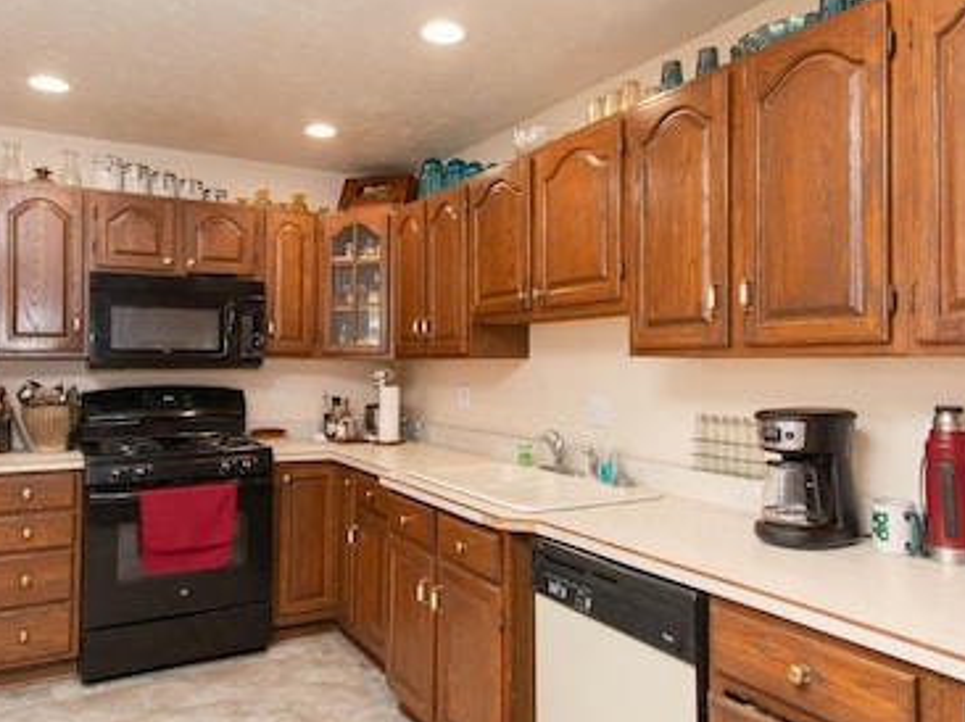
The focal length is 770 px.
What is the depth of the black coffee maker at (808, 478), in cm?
189.6
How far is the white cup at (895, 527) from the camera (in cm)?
180.2
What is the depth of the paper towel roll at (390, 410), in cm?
403.1
